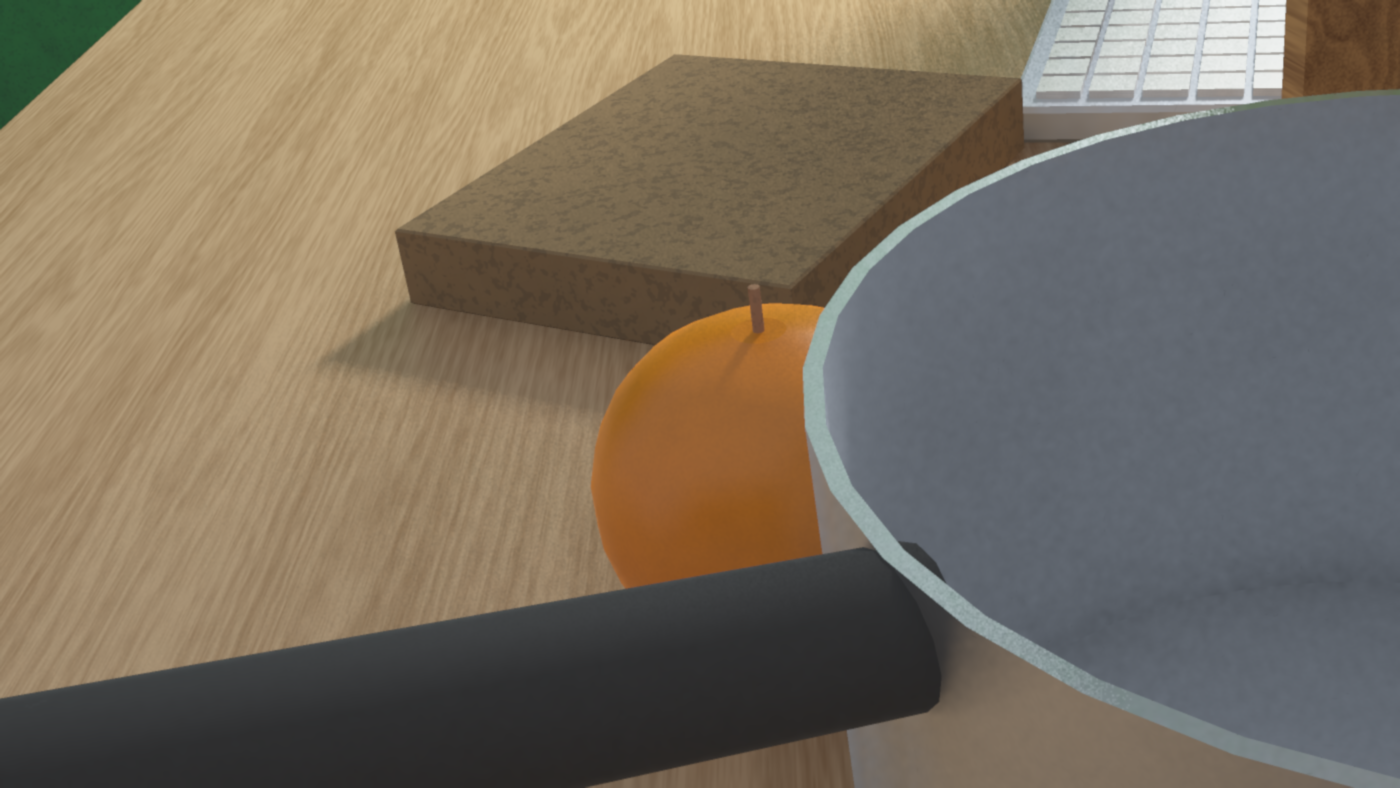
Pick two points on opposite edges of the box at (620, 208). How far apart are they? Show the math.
Real size ≈ 22.6 cm
Edges: (401, 257), (1022, 120)
Size in pixels = √((1022 − 401)² + (257 − 120)²) = 636 px
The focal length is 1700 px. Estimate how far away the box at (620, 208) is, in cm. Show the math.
Depth = focal length × real size ÷ size in pixels = 1700 × 22.6 ÷ 636 = 60.4 cm
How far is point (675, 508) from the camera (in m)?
0.34
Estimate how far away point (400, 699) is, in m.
0.18
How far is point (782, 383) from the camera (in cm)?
34.2
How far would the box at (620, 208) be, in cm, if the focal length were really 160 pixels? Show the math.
Depth = focal length × real size ÷ size in pixels = 160 × 22.6 ÷ 636 = 5.7 cm
